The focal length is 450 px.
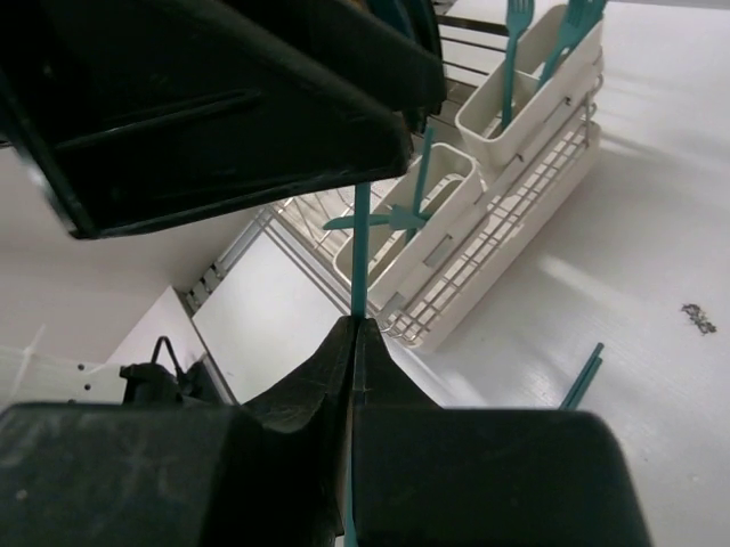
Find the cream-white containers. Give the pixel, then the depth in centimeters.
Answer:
(519, 96), 35.2 centimeters

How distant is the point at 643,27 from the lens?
1.675ft

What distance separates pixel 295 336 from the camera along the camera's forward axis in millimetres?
583

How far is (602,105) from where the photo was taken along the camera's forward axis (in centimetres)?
49.2

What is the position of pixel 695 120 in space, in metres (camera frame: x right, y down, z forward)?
(0.312, -0.146, 0.432)

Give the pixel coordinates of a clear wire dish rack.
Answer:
(502, 244)

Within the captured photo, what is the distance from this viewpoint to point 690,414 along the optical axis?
1.099 ft

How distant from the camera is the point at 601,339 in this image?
1.280 feet

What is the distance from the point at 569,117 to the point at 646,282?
159 mm

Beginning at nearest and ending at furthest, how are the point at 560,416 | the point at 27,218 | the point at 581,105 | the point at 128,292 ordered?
the point at 560,416, the point at 581,105, the point at 27,218, the point at 128,292

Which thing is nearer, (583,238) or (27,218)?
(583,238)

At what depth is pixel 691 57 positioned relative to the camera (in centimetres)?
46.3

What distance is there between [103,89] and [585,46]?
1.080 ft

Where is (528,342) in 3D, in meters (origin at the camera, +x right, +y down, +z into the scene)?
(0.145, 0.068, 0.423)

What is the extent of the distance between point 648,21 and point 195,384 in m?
0.73

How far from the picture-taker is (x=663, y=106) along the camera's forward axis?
17.92 inches

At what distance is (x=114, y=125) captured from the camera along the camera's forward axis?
10.6 centimetres

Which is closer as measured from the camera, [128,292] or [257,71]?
[257,71]

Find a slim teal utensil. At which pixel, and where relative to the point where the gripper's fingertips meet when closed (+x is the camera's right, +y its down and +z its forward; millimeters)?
(362,244), offset (2, -27, -12)

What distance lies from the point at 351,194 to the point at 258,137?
20.29 inches
